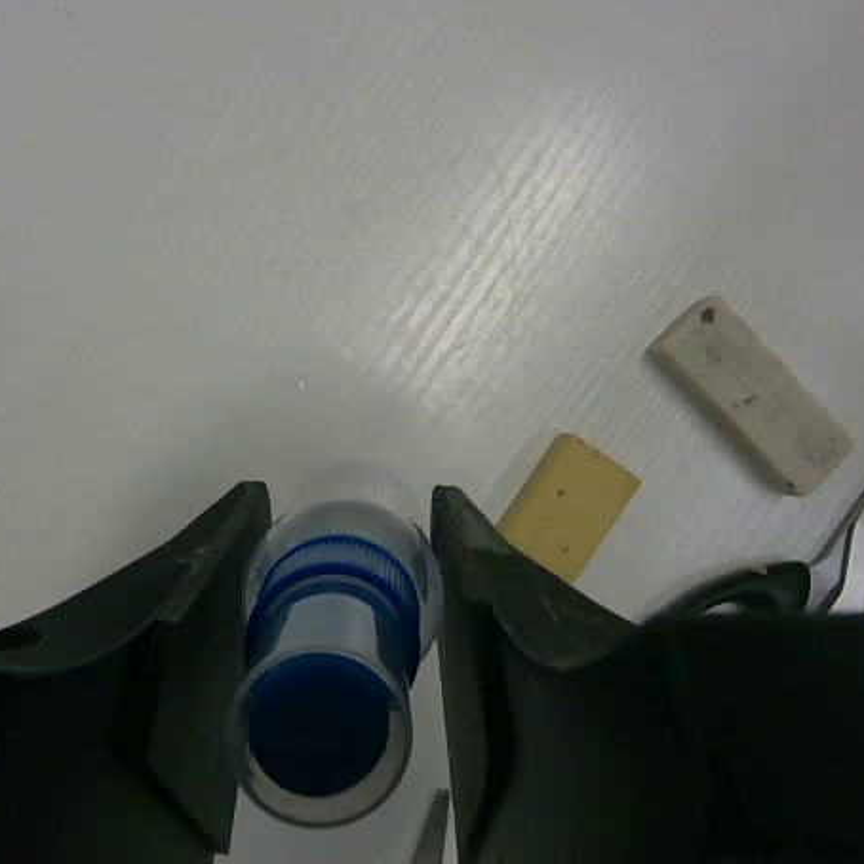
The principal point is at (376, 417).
camera frame is x right, y down, z forward. where is the bottle, in millimeters?
-5, 24, 105
Determine the vector, in millimeters, from the camera's origin to the beige eraser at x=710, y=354, with components along x right, y down, z forward.
84, -16, 187
